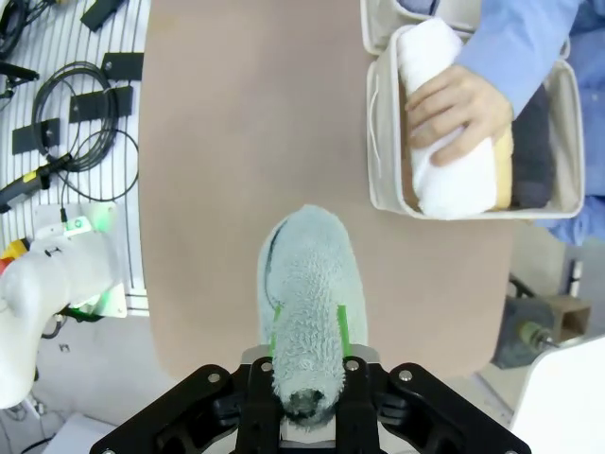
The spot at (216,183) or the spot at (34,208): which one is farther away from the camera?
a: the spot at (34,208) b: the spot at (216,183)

a

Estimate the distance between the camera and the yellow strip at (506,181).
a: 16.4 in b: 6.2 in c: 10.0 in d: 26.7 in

a

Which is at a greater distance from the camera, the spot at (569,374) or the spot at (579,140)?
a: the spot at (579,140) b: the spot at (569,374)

b

